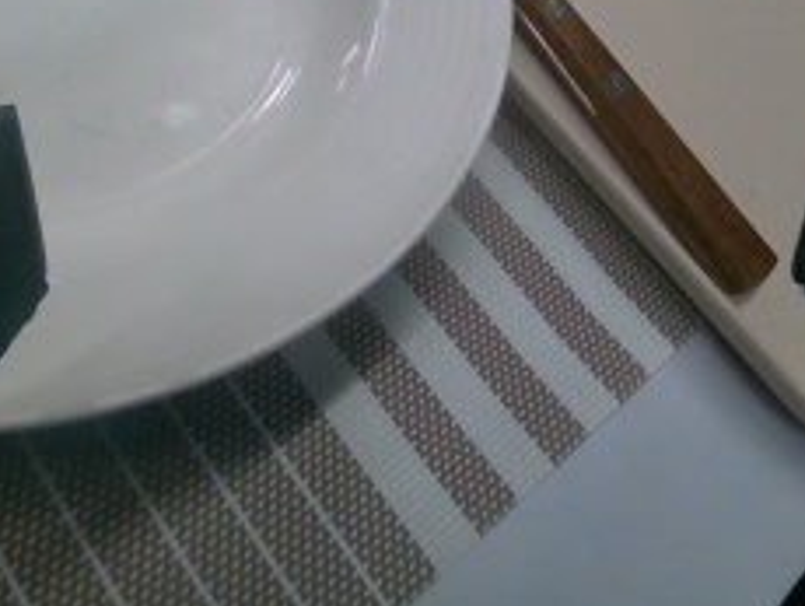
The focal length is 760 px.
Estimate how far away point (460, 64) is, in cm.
16.8
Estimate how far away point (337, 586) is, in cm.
14.3
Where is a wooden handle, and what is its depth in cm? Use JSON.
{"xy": [708, 225], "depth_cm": 18.8}
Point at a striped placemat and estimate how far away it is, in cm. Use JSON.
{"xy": [281, 495], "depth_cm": 14.8}
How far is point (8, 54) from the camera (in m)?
0.176
